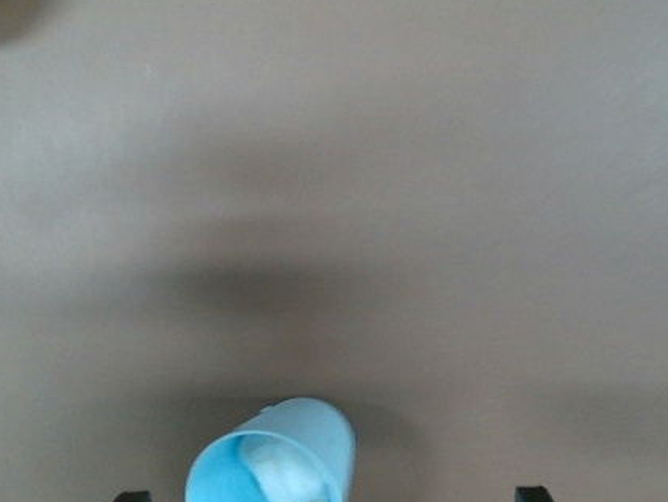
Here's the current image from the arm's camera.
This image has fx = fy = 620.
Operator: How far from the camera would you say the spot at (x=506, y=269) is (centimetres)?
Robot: About 32.5 cm.
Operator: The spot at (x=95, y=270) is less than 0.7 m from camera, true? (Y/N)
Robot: Y.
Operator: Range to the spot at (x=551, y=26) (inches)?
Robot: About 12.2 in.
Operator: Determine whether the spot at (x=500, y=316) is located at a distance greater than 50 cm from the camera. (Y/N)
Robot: N.
